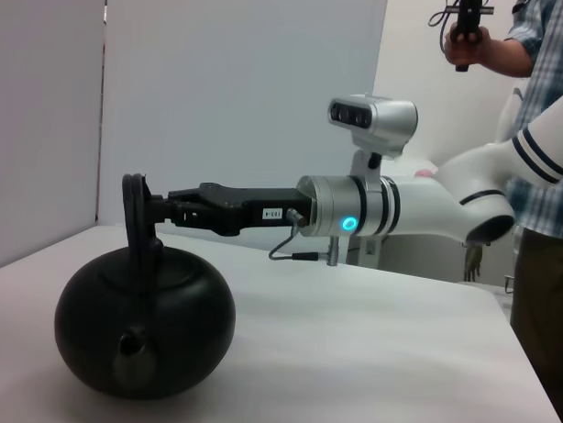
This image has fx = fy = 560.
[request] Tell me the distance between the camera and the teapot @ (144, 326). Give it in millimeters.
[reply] 379 mm
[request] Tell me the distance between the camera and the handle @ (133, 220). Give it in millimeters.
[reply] 398 mm
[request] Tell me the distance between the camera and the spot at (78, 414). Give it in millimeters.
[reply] 401 mm
